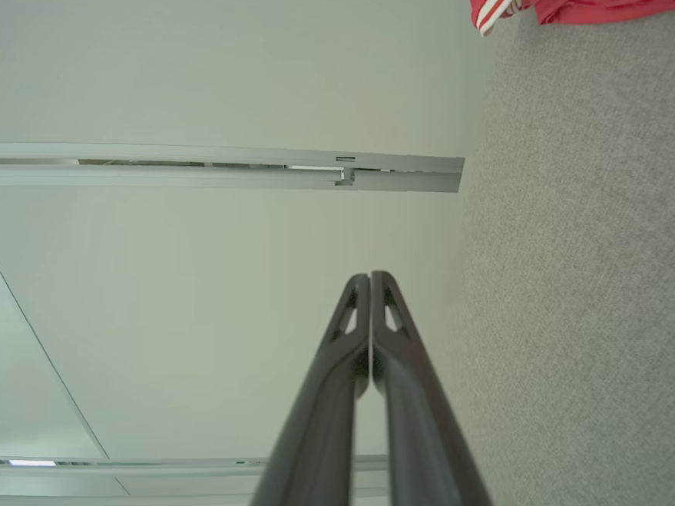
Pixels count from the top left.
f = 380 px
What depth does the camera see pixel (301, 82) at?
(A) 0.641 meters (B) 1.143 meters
(A)
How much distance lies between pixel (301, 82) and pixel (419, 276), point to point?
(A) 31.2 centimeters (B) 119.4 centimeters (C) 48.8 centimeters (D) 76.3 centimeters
(C)
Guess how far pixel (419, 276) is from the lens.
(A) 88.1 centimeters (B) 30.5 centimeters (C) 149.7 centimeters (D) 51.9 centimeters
(A)
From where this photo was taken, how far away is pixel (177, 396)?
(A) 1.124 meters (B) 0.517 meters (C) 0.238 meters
(A)
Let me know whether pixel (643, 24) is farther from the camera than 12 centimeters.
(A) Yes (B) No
(A)
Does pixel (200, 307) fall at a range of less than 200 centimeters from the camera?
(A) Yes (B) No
(A)
